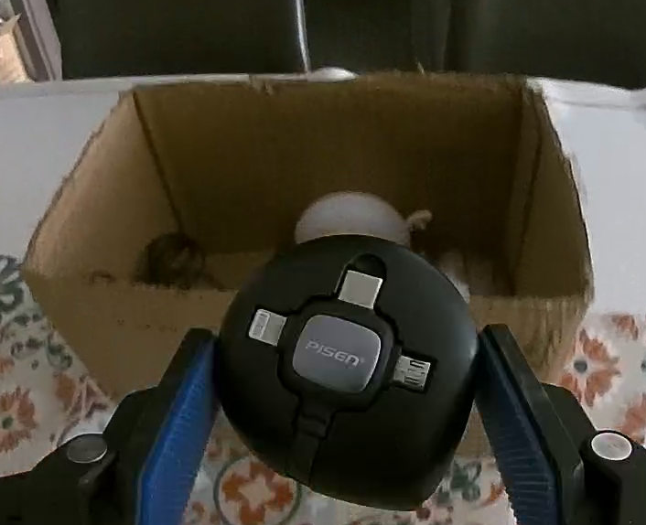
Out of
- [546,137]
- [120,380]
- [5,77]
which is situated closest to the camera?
[546,137]

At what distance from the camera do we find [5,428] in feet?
1.092

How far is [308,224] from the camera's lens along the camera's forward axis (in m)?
0.340

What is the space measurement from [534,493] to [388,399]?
3.3cm

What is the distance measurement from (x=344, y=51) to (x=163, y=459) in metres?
2.062

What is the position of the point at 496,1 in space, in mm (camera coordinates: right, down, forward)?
(226, -335, 651)

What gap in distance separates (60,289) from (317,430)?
162mm

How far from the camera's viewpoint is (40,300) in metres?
0.227

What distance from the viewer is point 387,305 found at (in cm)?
10.6

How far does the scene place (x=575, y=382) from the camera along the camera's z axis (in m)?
0.316

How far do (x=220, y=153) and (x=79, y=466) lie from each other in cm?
28.0

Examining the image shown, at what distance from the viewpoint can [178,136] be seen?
0.329 meters

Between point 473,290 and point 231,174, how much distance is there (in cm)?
16.5

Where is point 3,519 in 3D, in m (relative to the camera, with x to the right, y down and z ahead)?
(-0.046, 0.038, 0.066)

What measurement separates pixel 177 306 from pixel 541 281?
6.79 inches

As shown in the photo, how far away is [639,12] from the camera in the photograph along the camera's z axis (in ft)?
1.942

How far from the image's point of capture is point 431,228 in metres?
0.357

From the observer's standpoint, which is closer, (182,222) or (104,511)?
(104,511)

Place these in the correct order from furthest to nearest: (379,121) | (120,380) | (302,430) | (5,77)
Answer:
(5,77), (379,121), (120,380), (302,430)

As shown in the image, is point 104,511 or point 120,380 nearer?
point 104,511

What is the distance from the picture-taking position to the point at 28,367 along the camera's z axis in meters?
0.366

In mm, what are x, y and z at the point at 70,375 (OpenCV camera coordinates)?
(-174, 82, 359)

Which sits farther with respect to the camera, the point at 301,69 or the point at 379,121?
the point at 301,69
